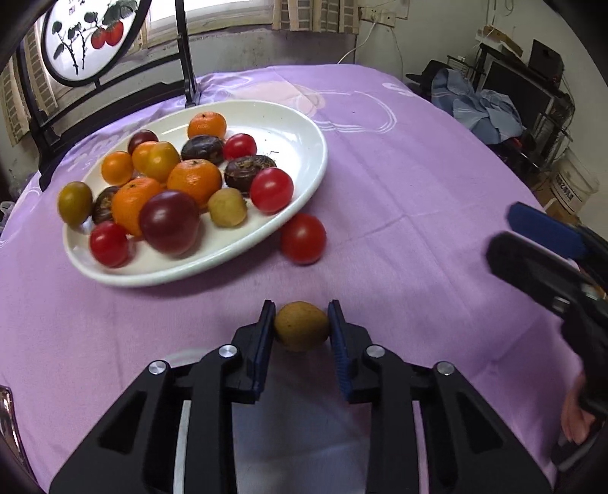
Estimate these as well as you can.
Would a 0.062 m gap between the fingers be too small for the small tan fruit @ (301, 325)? No.
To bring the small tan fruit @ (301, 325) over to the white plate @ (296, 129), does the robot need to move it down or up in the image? Up.
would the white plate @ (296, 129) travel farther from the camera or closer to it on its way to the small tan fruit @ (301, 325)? Closer.
